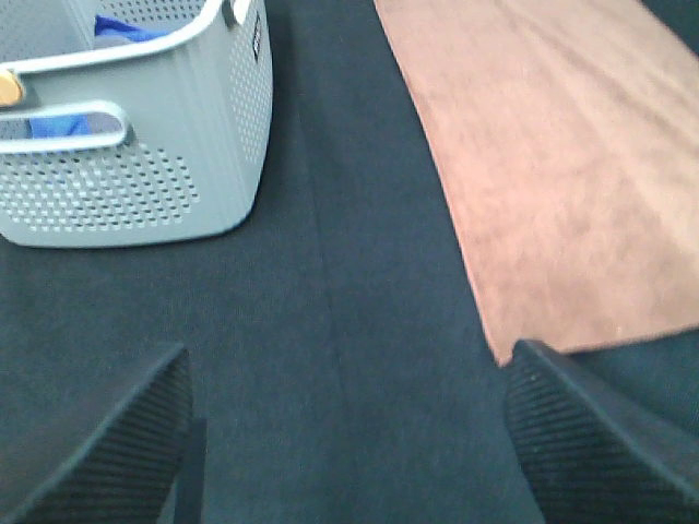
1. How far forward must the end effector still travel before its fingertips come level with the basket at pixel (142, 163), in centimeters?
28 cm
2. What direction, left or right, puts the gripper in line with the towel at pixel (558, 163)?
right
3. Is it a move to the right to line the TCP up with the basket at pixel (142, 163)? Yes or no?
no
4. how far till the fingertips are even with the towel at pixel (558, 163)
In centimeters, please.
40 cm
